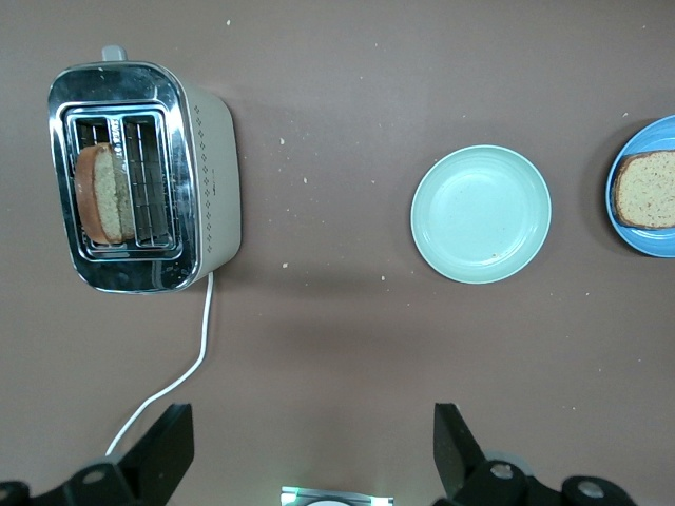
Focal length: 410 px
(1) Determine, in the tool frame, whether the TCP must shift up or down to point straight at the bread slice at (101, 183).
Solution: Up
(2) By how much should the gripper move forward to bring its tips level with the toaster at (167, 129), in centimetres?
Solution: 27.5 centimetres
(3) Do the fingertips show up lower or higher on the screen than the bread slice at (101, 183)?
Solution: Lower
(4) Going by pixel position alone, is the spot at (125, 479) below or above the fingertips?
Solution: Below
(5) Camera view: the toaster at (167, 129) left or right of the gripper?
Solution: Left
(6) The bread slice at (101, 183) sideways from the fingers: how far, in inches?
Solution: 9.1 inches to the left
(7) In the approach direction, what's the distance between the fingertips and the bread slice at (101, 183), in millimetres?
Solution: 254 millimetres
